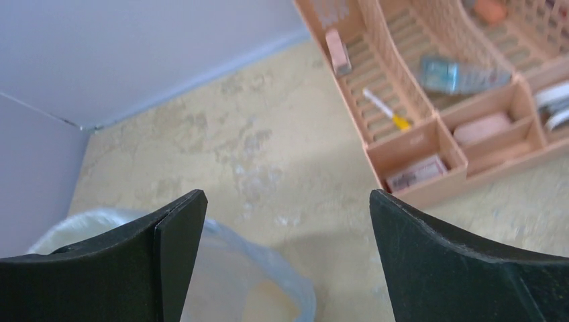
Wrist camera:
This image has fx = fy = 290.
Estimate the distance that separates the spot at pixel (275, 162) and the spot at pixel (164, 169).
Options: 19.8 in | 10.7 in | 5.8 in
10.7 in
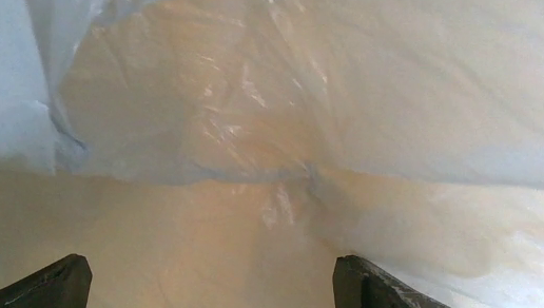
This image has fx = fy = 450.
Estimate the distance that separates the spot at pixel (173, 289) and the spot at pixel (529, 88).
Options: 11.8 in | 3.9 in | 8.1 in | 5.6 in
5.6 in
